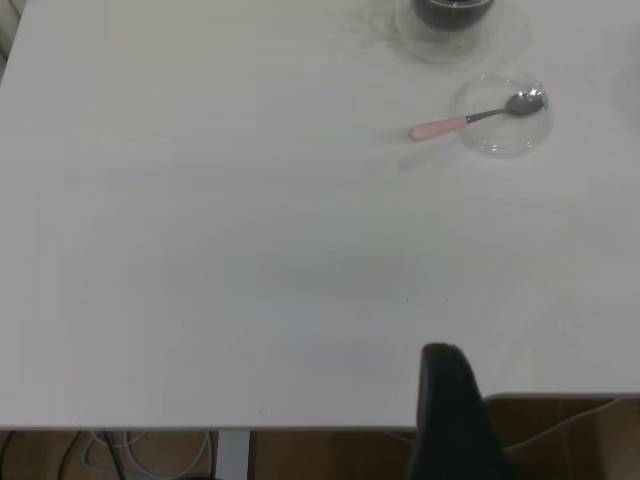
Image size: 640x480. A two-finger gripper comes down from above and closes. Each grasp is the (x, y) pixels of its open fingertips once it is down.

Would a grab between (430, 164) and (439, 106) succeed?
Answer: Yes

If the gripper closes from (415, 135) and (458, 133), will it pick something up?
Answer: No

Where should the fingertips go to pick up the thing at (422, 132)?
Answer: [[430, 118], [448, 146]]

